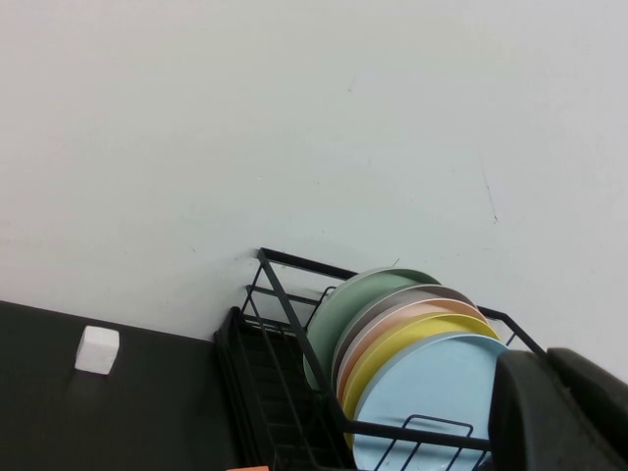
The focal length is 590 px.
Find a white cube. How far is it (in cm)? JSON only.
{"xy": [98, 350], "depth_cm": 59.7}
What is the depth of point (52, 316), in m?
0.661
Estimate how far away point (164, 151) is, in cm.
65.6
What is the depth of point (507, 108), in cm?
76.1
